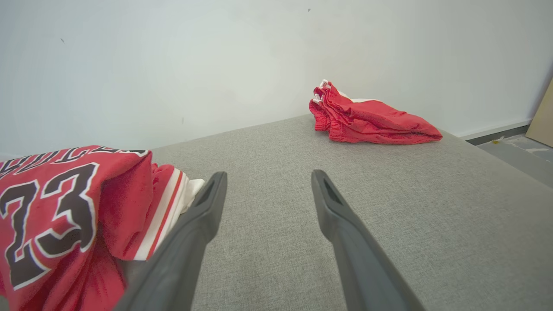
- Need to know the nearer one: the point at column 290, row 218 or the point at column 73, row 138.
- The point at column 290, row 218.
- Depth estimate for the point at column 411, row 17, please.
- 524 mm.
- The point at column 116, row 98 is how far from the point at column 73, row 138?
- 176 mm.
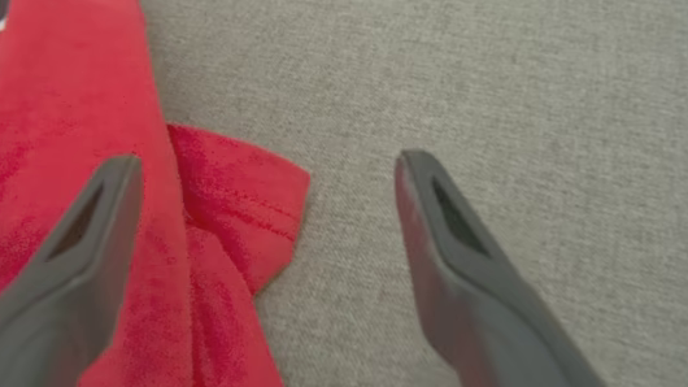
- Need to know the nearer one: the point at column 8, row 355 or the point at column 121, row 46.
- The point at column 8, row 355.
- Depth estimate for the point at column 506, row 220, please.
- 159 mm.
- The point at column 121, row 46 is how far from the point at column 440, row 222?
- 89 mm.
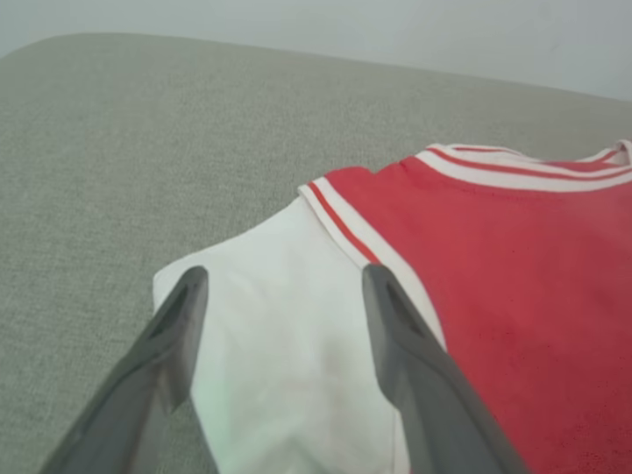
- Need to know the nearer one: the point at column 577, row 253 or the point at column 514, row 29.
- The point at column 577, row 253.
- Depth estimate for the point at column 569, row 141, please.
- 313 mm.
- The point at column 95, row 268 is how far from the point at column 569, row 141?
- 315 mm.
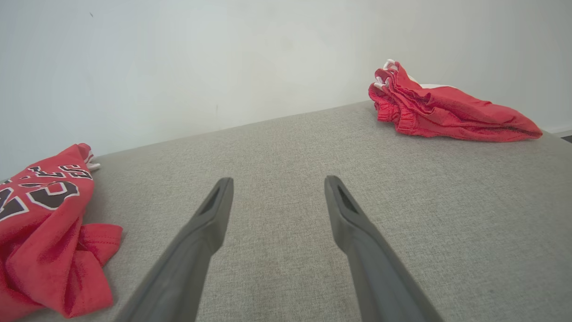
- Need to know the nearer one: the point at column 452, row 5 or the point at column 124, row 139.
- The point at column 452, row 5.
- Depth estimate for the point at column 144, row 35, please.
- 482 mm.
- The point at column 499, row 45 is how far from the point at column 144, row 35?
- 807 mm.
